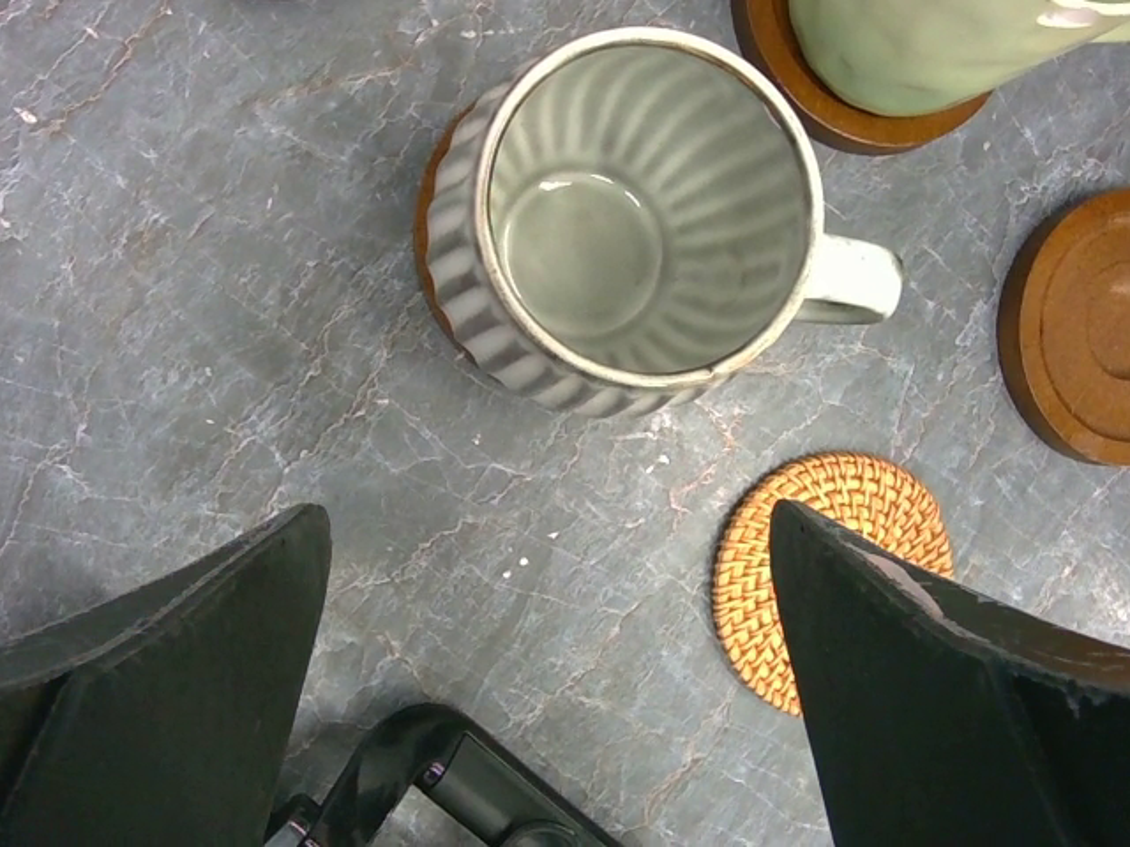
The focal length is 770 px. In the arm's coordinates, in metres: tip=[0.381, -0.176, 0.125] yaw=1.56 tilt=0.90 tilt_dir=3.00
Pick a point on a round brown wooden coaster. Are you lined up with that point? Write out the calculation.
Round brown wooden coaster: pixel (1123, 318)
Spot straight below the gripper: (496, 482)
Gap right in the image ≈ 0.250 m
Gap up in the image ≈ 0.060 m
Image right, in the arm's axes = (cos(yaw), sin(yaw)) = (cos(1.56), sin(1.56)) = (0.011, 1.000)
Image up, in the arm's axes = (-sin(yaw), cos(yaw)) = (-1.000, 0.011)
Move = gap right × image right + gap up × image up = 0.250 × (0.011, 1.000) + 0.060 × (-1.000, 0.011) = (-0.057, 0.251) m
New position = tip + move = (0.381, -0.176) + (-0.057, 0.251) = (0.324, 0.075) m
Distance to move = √((-0.057)² + 0.251²) = 0.257 m
Lined up (within 0.02 m)? 0.257 ≥ 0.02, so no
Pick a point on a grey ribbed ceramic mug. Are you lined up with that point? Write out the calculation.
Grey ribbed ceramic mug: pixel (629, 251)
Spot straight below the gripper: (496, 482)
Gap right in the image ≈ 0.043 m
Gap up in the image ≈ 0.076 m
Image right, in the arm's axes = (cos(yaw), sin(yaw)) = (cos(1.56), sin(1.56)) = (0.011, 1.000)
Image up, in the arm's axes = (-sin(yaw), cos(yaw)) = (-1.000, 0.011)
Move = gap right × image right + gap up × image up = 0.043 × (0.011, 1.000) + 0.076 × (-1.000, 0.011) = (-0.076, 0.044) m
New position = tip + move = (0.381, -0.176) + (-0.076, 0.044) = (0.305, -0.132) m
Distance to move = √((-0.076)² + 0.044²) = 0.088 m
Lined up (within 0.02 m)? 0.088 ≥ 0.02, so no
